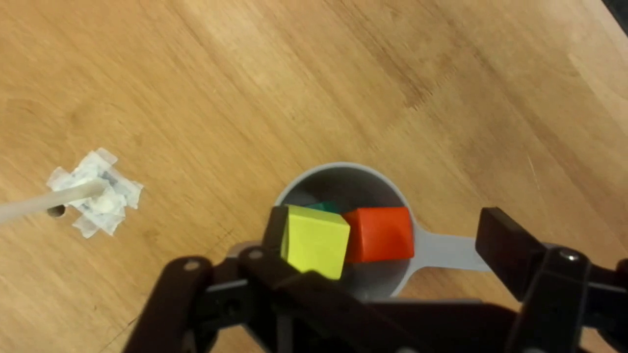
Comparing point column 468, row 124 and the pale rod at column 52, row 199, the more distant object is point column 468, row 124.
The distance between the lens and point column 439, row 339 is 8 centimeters.
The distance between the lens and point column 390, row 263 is 22 centimeters.
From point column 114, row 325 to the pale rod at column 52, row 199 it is 9 centimeters.
